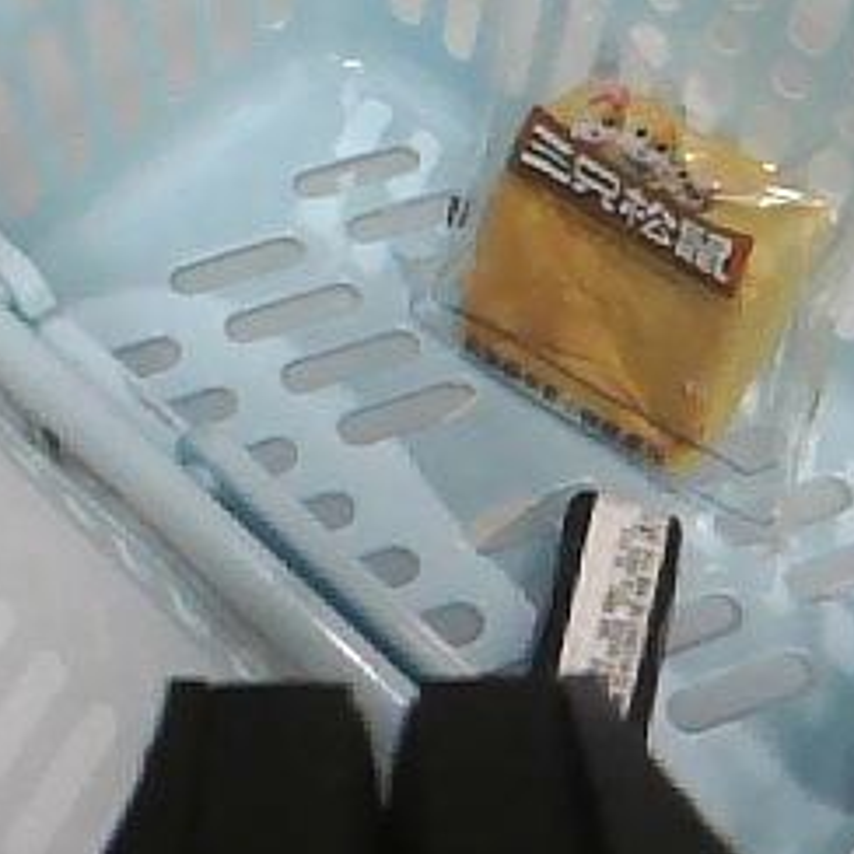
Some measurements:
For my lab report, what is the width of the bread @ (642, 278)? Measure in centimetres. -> 7.8 cm
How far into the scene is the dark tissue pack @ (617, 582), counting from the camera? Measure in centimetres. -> 37.1 cm
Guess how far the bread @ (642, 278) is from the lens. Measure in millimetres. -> 406 mm
